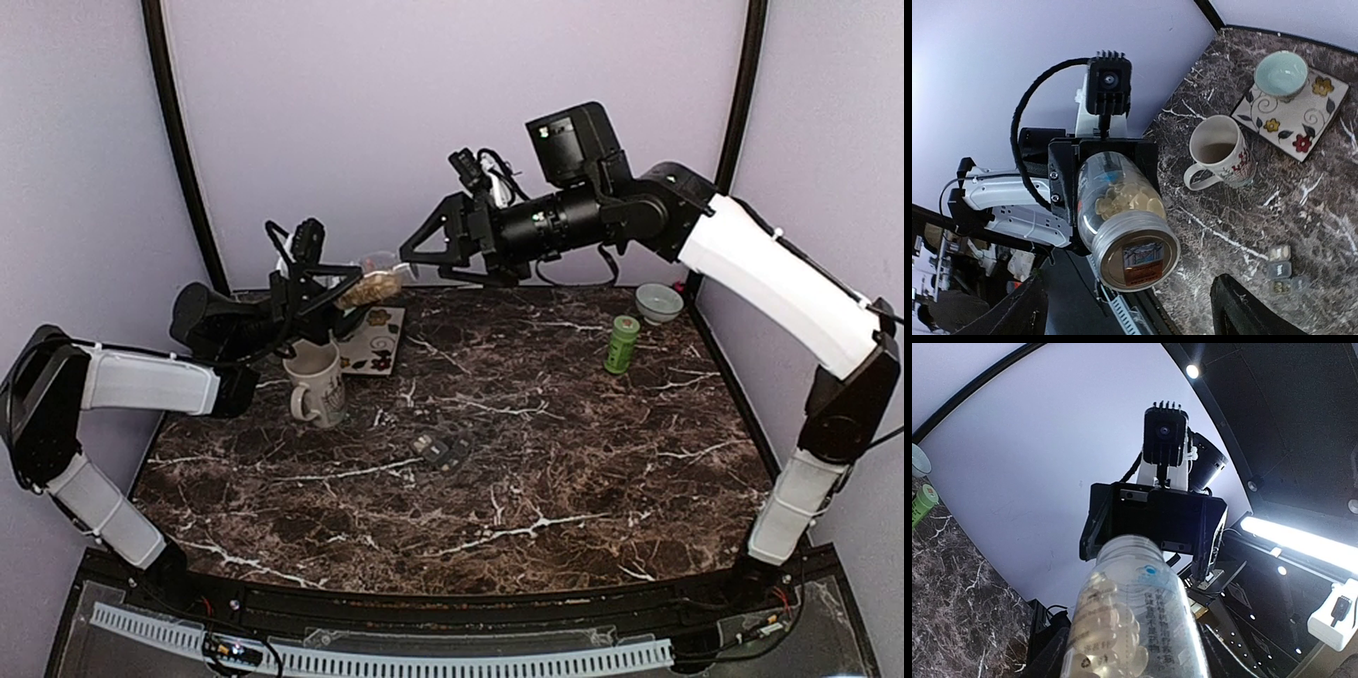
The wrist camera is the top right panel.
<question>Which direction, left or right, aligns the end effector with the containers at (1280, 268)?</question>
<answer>Hmm, right.</answer>
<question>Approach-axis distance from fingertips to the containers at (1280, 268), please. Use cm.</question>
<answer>15.0 centimeters forward.</answer>
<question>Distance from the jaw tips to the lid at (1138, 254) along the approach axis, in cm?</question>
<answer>Estimated 0.9 centimeters.</answer>
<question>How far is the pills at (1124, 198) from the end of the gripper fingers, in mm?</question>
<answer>The pills at (1124, 198) is 45 millimeters away.</answer>
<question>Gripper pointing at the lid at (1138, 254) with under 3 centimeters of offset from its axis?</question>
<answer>yes</answer>
